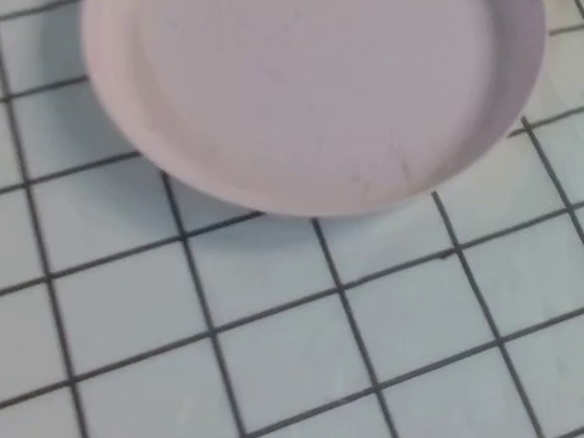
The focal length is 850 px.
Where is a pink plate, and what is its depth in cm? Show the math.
Location: (311, 27)
Edges: (81, 36), (545, 36)
Size in the image = 545 − 81 = 464 px
Physical size ≈ 18.2 cm
Depth = focal length × physical size / size in the image = 850 × 18.2 / 464 = 33.3 cm
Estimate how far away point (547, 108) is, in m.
0.354
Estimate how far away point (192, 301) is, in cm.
30.9
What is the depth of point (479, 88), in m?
0.353
